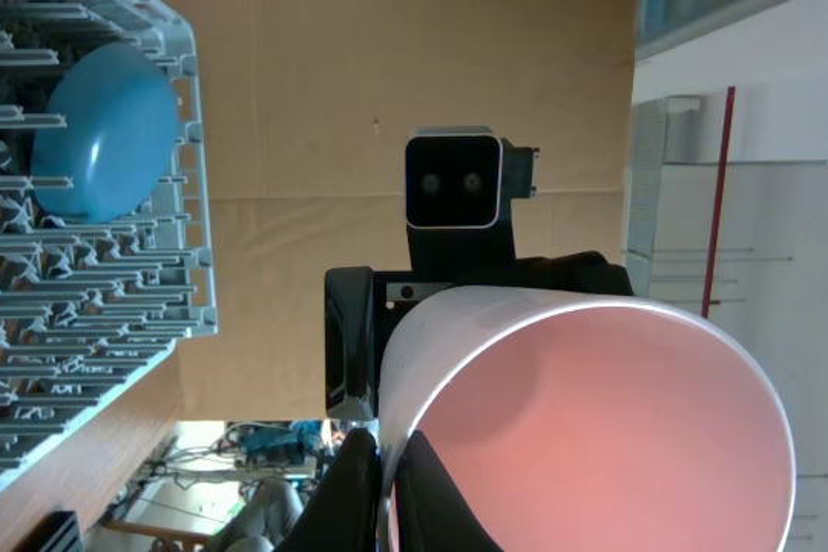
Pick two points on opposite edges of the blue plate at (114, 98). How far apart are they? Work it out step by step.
Real size: about 18.1 cm
Opposite edges: (75, 219), (140, 53)
Size in the image = sqrt((140 - 75)^2 + (219 - 53)^2) = 178 px
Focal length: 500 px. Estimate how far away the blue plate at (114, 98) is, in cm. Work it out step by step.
Distance = focal length * real size / size in the image = 500 * 18.1 / 178 = 50.8 cm
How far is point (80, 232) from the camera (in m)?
0.511
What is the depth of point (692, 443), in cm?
10.7
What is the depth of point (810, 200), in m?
2.579
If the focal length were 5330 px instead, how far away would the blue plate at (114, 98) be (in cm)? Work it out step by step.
Distance = focal length * real size / size in the image = 5330 * 18.1 / 178 = 542.0 cm
